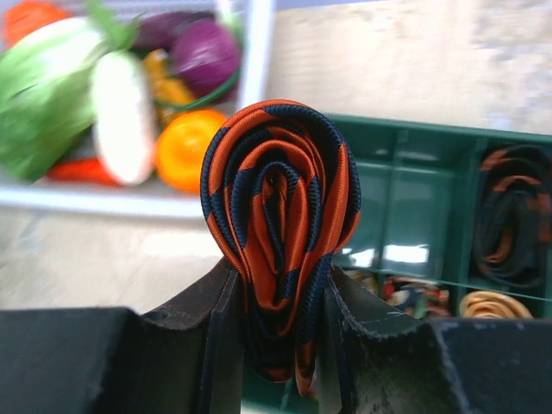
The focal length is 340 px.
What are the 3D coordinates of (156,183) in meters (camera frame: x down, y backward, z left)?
(-0.030, -0.347, 0.130)

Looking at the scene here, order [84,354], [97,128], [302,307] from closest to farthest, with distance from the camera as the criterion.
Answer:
1. [84,354]
2. [302,307]
3. [97,128]

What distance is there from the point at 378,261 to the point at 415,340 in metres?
0.295

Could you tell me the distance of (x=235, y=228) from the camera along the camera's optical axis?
0.104 metres

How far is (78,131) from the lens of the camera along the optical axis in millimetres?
345

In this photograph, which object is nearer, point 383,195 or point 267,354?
point 267,354

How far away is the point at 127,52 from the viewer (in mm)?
324

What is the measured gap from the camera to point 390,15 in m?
0.369

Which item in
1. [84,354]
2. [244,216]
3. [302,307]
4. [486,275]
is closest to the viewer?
[84,354]

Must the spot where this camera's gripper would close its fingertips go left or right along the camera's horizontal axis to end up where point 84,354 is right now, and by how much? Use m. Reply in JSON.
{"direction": "left", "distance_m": 0.017}

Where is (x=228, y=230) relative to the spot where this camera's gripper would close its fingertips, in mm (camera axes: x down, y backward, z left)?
(-12, 44, 15)

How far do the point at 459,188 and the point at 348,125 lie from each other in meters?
0.117

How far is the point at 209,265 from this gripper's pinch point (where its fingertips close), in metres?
0.229

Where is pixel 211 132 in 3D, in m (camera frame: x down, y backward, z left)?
(-0.072, -0.307, 0.064)

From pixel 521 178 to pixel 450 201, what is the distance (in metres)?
0.063

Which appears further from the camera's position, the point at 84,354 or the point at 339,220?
the point at 339,220

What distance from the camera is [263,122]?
102 mm

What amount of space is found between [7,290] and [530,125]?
0.602 meters

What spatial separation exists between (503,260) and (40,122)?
0.418m

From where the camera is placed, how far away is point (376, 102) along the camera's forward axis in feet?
1.177

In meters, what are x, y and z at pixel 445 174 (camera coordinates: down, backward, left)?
(-0.035, -0.317, -0.153)

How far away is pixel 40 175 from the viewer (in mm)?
338

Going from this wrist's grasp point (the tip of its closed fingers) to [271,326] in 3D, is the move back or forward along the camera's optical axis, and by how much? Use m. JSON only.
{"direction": "back", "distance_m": 0.042}

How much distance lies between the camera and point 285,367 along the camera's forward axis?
0.361 ft

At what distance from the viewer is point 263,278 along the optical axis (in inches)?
4.09

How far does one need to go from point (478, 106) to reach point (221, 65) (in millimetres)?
256

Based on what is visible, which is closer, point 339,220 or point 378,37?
point 339,220
